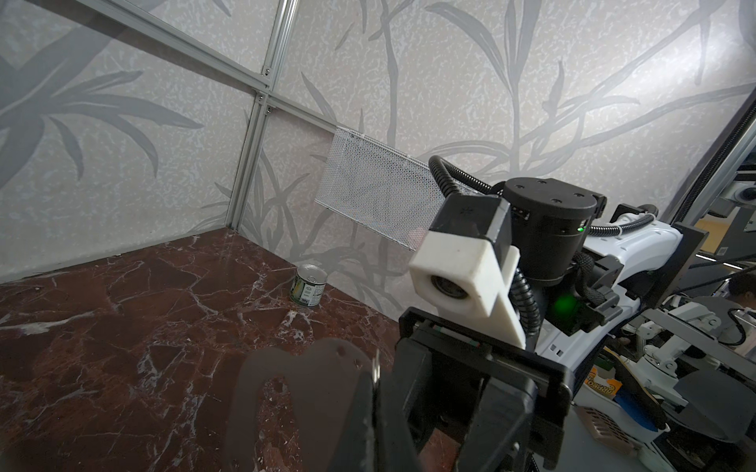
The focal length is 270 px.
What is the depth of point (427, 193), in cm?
67.6
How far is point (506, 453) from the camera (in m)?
0.121
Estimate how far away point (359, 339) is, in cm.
58.3
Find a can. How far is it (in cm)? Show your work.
Location: (308, 286)
Edges: (293, 280), (323, 290)
Size in the image = √((323 − 293)² + (290 − 280)²) = 32 px
Real size ≈ 6.9 cm
Distance from the camera = focal length × real size ÷ size in the image = 270 × 6.9 ÷ 32 = 58.2 cm
